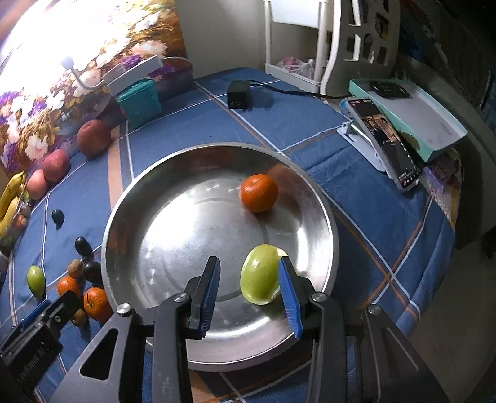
Prompt: I'm curious how wide the orange seen at (x=259, y=191) is.
Response: It measures about 1.5 inches.

Prompt: how far the green fruit seen at (x=259, y=283) from the orange seen at (x=259, y=191)
Response: roughly 3.4 inches

Prompt: Does the orange seen at (x=259, y=191) or the green fruit seen at (x=259, y=283) sit farther from the camera?
Response: I think the orange.

